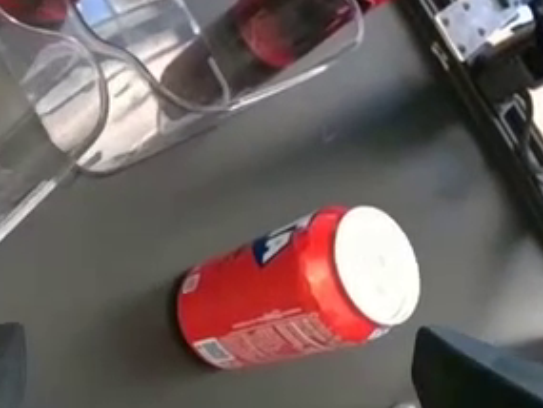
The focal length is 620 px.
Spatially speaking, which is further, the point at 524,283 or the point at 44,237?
the point at 524,283

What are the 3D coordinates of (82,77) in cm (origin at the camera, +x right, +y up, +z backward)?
(-11.4, 7.7, -36.4)

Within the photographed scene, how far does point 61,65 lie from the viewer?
356 millimetres

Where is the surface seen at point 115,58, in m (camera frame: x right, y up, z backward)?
(-0.099, 0.092, -0.385)

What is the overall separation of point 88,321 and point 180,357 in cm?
6.0

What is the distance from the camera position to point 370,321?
0.276m

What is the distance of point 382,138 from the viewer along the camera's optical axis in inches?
21.58

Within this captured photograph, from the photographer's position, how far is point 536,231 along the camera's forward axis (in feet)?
2.202

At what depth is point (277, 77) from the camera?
0.465 meters

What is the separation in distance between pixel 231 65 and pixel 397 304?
0.781 feet

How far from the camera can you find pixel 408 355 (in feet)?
1.576

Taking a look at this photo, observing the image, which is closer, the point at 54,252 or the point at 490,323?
the point at 54,252

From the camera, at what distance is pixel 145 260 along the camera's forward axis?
13.88 inches

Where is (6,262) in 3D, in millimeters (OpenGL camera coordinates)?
(-135, -29, -296)

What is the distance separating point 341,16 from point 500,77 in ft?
0.915

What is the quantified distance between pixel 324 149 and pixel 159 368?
0.230 meters

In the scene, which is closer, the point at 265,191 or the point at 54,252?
the point at 54,252

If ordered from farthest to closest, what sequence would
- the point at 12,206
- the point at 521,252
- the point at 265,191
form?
the point at 521,252
the point at 265,191
the point at 12,206

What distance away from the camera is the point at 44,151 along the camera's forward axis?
331 mm

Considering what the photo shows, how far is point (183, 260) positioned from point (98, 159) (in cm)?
7.9

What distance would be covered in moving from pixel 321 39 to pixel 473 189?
26.4 centimetres

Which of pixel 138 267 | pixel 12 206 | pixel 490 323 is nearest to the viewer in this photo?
pixel 12 206

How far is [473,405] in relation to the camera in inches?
3.66
